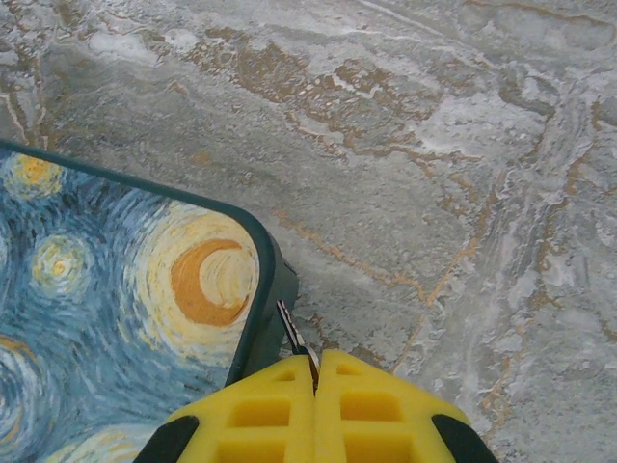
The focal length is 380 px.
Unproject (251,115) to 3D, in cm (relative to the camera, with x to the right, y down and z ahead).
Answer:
(-2.7, -5.5, 17.6)

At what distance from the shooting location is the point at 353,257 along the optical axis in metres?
0.159

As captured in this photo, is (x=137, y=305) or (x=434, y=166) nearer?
(x=137, y=305)

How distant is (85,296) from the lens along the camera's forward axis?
0.087 metres

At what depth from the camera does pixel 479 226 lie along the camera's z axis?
0.518 ft

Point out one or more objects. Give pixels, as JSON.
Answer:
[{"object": "key", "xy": [287, 327]}]

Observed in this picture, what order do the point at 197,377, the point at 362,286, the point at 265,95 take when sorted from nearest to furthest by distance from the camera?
the point at 197,377, the point at 362,286, the point at 265,95

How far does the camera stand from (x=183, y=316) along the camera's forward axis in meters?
0.083

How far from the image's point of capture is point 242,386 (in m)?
0.075

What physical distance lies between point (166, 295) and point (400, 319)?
0.327 ft

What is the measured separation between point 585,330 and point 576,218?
4.5 cm

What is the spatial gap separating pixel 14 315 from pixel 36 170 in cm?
3.6

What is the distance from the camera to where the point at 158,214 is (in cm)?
8.7

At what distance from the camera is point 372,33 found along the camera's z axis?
0.180 metres

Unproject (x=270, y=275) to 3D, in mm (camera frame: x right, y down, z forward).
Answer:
(-9, 10, 84)

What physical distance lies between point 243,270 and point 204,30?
0.511 feet

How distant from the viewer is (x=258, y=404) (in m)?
0.072

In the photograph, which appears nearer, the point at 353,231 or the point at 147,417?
the point at 147,417
